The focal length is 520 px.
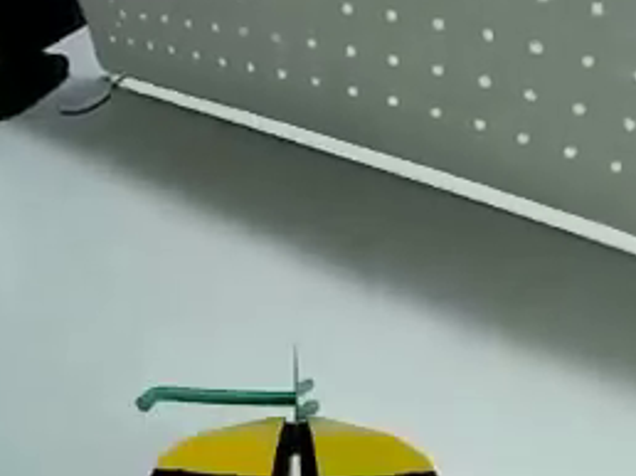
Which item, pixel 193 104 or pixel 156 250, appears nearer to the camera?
pixel 156 250

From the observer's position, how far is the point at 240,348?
0.239 meters

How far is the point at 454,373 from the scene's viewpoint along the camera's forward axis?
0.723ft

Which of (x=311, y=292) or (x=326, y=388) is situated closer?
(x=326, y=388)

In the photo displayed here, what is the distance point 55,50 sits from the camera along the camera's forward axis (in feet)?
1.715

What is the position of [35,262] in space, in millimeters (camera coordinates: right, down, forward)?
(-171, 19, 286)

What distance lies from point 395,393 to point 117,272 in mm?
164

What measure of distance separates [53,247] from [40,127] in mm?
165

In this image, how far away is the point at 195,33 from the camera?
1.091 ft

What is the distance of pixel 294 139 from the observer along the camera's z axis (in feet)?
1.142

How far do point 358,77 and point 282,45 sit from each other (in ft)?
0.176

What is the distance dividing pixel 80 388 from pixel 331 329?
124mm

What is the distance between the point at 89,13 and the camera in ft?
1.268

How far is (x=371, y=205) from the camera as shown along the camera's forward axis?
0.300m

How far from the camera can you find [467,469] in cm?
18.9

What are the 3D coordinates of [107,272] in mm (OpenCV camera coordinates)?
(-118, 22, 277)

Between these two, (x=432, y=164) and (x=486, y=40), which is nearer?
(x=486, y=40)

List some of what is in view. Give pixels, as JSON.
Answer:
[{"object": "green hook", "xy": [240, 398]}]
